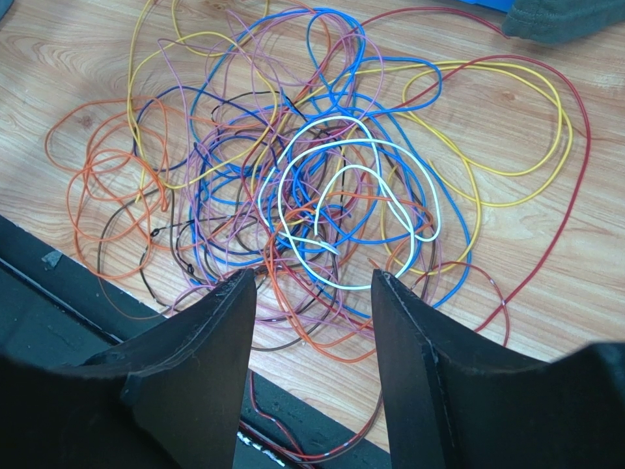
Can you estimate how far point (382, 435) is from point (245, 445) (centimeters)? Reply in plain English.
Roughly 9.3 centimeters in a straight line.
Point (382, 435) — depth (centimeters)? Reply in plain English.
Approximately 26.7 centimeters.
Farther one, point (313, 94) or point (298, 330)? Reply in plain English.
Point (313, 94) is the farther one.
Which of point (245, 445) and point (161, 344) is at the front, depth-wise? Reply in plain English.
Point (161, 344) is in front.
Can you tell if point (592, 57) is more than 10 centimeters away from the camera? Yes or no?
yes
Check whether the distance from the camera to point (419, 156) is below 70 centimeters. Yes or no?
yes
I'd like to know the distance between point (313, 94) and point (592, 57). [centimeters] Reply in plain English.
About 20.7 centimeters, straight-line.
